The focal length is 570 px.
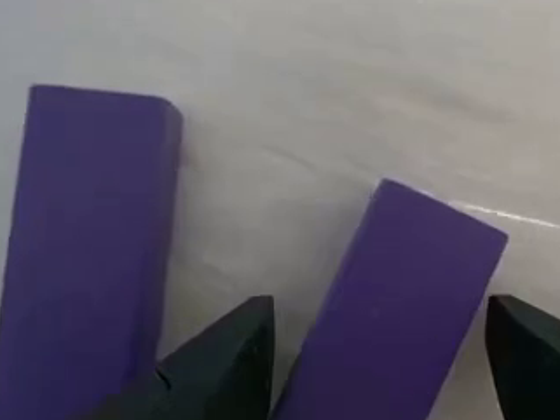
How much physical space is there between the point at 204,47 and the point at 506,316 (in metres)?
0.079

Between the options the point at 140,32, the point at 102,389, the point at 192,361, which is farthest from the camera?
the point at 140,32

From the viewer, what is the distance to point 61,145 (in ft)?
0.330

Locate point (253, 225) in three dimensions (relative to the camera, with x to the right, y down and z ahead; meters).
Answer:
(-0.005, 0.003, 0.115)

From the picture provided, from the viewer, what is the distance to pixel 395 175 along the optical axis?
0.112 metres

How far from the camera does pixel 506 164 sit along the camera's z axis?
0.360 feet

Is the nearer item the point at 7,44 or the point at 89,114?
the point at 89,114

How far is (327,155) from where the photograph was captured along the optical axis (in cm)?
11.4

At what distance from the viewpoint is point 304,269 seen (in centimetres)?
11.3

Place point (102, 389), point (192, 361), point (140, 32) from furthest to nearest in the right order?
point (140, 32) → point (102, 389) → point (192, 361)

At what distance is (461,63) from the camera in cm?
11.2

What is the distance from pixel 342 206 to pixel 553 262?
44 millimetres

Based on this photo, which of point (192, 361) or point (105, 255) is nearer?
point (192, 361)

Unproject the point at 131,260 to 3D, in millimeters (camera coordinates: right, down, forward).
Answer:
(-25, 9, 100)

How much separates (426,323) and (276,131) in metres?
0.049

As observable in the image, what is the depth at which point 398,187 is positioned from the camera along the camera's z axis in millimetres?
95

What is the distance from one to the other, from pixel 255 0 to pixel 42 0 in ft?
0.145

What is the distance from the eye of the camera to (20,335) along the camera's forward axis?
0.099 meters

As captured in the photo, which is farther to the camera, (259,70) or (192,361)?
(259,70)

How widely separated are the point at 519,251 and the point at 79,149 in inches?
3.30

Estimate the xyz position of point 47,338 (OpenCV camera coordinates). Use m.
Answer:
(-0.039, 0.022, 0.100)

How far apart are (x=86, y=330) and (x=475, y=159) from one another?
0.259 ft

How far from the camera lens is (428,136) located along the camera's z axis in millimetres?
112
